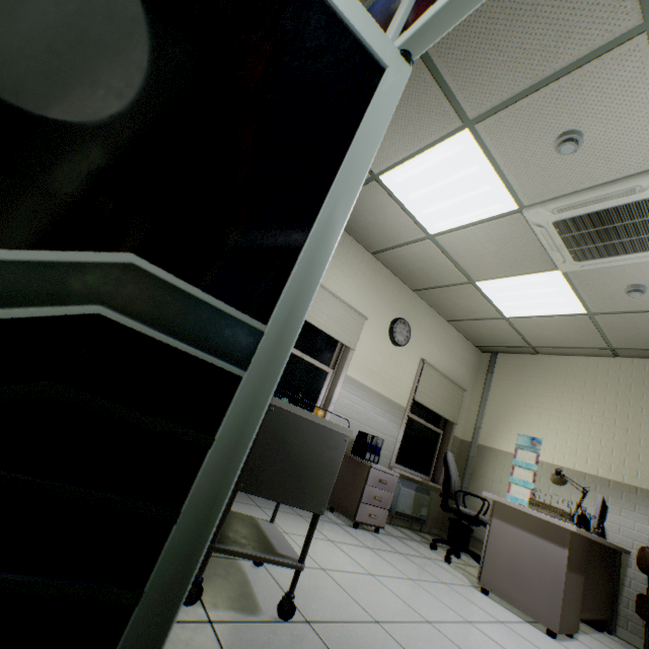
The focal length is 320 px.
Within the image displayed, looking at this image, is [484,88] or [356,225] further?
[356,225]

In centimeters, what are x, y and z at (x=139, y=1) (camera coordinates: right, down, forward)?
(-38, -67, 67)

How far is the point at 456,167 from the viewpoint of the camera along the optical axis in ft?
9.38

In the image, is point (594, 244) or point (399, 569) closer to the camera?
point (399, 569)

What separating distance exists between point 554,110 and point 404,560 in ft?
12.8

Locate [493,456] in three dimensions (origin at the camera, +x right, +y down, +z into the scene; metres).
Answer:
(2.74, 2.14, 5.26)

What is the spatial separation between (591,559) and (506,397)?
8.54ft

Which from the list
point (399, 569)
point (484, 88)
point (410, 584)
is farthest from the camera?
point (399, 569)

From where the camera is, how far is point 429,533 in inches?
203

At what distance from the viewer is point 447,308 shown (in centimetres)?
521

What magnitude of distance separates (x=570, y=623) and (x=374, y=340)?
129 inches

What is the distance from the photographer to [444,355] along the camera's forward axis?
559 cm

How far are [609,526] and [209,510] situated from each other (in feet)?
17.6

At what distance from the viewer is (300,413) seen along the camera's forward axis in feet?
5.14

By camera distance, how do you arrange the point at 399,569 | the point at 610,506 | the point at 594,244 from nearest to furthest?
the point at 399,569 < the point at 594,244 < the point at 610,506

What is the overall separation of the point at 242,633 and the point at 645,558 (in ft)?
12.8

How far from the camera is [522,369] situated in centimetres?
557

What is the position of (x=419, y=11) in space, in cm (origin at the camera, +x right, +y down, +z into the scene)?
(34, -111, 115)

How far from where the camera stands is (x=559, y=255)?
324 centimetres

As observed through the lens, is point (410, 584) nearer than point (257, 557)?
No

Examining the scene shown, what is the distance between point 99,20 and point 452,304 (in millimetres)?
5038

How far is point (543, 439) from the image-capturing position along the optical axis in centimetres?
487

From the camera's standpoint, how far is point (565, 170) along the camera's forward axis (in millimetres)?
2535
